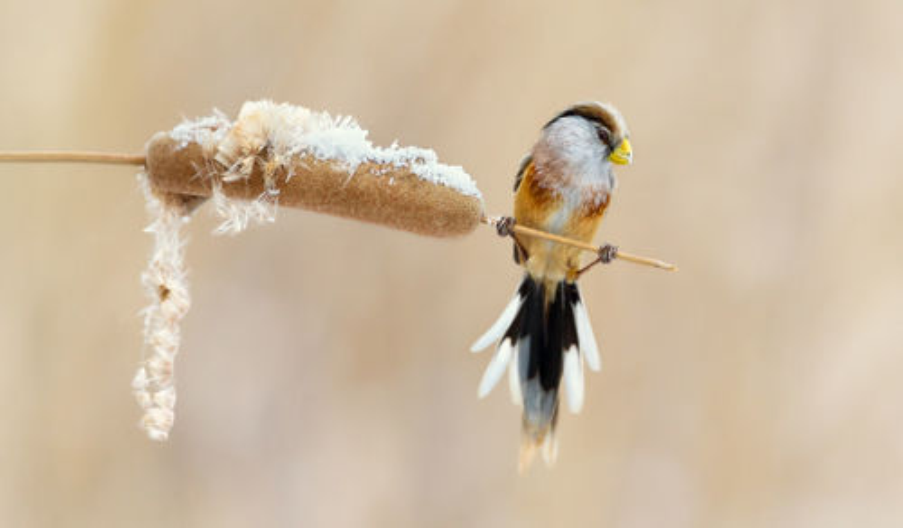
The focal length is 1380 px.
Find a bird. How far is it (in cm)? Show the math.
Location: (555, 268)
Opposite edges: (522, 471), (587, 102)
Span in pixels = sqrt((587 - 522)^2 + (471 - 102)^2) = 375 px
Actual span ≈ 18.2 cm
Distance = focal length * actual span / span in pixels = 1380 * 18.2 / 375 = 67.0 cm
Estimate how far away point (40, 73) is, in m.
0.900
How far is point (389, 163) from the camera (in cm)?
50.6
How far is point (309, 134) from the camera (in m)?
0.502
